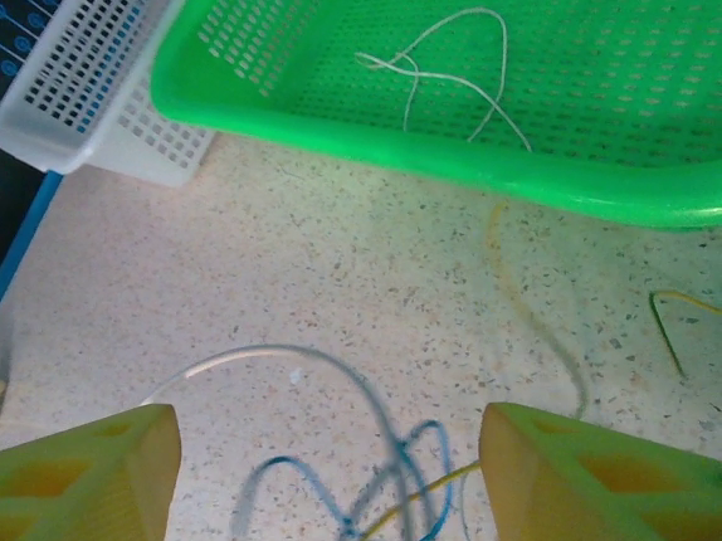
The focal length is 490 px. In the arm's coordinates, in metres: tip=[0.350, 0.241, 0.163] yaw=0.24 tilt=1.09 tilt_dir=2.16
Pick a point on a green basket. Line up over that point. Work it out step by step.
Green basket: at (614, 91)
Where the gripper would land: (530, 484)
Offset right in the picture ~ 0.080 m
Offset up in the picture ~ 0.170 m
Picture right, in the arm's axes = (cos(yaw), sin(yaw)) = (cos(0.24), sin(0.24)) = (0.971, 0.238)
Picture up, in the arm's axes = (-sin(yaw), cos(yaw)) = (-0.238, 0.971)
Move = offset right * picture right + offset up * picture up = 0.080 * (0.971, 0.238) + 0.170 * (-0.238, 0.971) = (0.037, 0.184) m
Target = tip + move = (0.350, 0.241) + (0.037, 0.184) = (0.387, 0.425) m
Distance to move = sqrt(0.037**2 + 0.184**2) = 0.188 m
Already lined up (within 0.02 m)? 0.188 >= 0.02, so no
